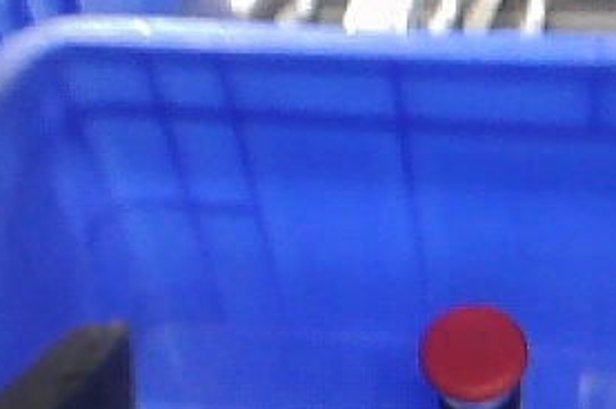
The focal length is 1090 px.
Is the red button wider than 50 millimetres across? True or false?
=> false
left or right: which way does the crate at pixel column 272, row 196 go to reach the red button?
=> right
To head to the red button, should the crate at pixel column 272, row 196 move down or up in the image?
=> down
